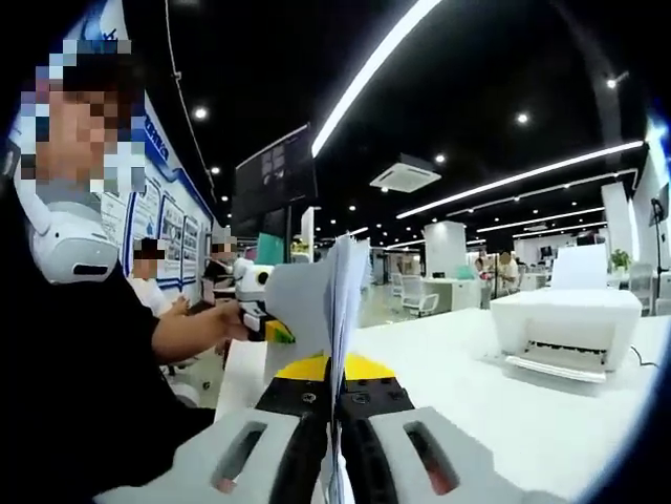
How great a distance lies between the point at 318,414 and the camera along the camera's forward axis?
0.202ft

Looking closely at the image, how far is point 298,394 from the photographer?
0.234 ft

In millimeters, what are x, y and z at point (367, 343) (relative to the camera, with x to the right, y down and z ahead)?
(104, 275, 649)

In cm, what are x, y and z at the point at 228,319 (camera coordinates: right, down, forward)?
(-20.4, 12.3, 37.7)

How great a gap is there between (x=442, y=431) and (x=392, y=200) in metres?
5.413

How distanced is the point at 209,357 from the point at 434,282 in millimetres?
3737

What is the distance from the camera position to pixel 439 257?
5.191 m

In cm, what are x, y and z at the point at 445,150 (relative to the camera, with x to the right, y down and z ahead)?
(180.0, -170.6, 297.9)

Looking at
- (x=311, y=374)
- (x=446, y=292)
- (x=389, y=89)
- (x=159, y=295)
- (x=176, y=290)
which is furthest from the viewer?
(x=446, y=292)

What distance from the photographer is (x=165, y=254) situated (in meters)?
2.281

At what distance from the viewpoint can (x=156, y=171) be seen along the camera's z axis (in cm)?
178.5

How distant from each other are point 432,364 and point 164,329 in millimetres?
613

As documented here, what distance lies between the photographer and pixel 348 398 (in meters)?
0.069

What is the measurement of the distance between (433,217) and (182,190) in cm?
570.2

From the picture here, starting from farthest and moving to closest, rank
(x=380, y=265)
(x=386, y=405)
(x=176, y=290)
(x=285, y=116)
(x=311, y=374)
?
(x=380, y=265) > (x=176, y=290) > (x=285, y=116) > (x=311, y=374) > (x=386, y=405)

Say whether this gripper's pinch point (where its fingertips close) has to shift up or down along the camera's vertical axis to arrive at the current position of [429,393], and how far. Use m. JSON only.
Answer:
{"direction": "down", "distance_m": 0.196}

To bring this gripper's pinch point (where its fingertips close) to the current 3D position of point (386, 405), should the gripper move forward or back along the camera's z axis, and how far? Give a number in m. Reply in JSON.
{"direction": "back", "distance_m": 0.064}

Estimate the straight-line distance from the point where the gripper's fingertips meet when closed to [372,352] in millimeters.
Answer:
504

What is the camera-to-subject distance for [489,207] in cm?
476.2

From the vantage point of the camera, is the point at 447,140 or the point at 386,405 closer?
the point at 386,405

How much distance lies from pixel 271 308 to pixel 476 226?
6747 millimetres

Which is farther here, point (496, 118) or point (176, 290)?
point (176, 290)

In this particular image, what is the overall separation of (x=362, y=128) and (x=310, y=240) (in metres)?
2.055

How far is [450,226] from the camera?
5.249 m

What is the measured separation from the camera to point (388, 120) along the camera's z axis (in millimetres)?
2471

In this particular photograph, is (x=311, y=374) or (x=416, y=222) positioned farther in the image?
(x=416, y=222)

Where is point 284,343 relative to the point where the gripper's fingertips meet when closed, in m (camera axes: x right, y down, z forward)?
(-0.079, 0.065, 0.153)
